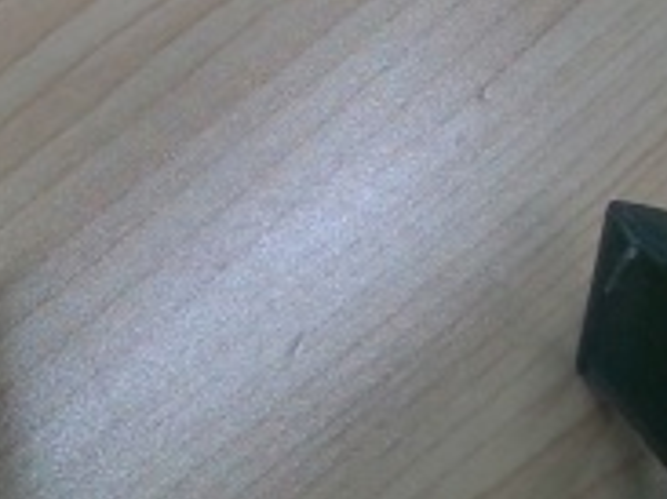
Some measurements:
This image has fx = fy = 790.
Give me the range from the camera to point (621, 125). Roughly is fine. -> 13 centimetres
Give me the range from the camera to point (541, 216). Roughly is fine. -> 12 centimetres
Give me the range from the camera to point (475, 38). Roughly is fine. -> 13 centimetres
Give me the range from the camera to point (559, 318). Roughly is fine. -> 11 centimetres
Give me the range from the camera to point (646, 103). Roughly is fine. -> 13 centimetres
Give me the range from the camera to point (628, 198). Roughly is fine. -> 12 centimetres
